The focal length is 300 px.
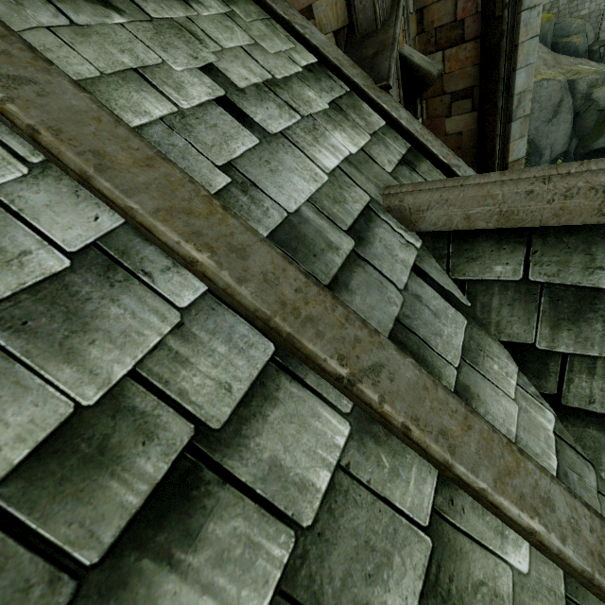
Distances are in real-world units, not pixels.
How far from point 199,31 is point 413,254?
350 centimetres

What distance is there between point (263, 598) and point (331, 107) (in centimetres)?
485

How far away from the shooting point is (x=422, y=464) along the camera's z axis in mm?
2225

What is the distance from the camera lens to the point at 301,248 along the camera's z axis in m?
2.65

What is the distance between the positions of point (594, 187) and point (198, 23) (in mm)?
4395

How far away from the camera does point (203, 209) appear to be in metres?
2.21

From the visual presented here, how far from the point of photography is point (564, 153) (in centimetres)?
2120

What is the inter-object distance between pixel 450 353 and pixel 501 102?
22.9ft

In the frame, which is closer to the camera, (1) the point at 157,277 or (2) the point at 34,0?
(1) the point at 157,277

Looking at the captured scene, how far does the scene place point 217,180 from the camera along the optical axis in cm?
255

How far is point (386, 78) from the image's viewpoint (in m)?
4.66

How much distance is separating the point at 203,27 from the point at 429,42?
239 inches

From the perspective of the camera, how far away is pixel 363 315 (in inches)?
103

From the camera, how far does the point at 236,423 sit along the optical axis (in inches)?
70.6

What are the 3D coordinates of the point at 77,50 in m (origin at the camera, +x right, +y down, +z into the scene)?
(-1.85, -2.08, 2.49)

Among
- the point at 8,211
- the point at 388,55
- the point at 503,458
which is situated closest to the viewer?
the point at 8,211

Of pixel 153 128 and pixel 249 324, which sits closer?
pixel 249 324

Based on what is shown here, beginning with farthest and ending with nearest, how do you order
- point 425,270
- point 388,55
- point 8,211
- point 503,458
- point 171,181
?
point 388,55
point 425,270
point 503,458
point 171,181
point 8,211

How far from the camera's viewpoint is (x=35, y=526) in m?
1.26

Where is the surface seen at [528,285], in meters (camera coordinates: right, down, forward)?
(2.32, -0.17, 3.10)

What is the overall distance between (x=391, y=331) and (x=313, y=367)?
939 mm

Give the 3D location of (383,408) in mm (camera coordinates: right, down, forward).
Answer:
(570, 750, 2133)
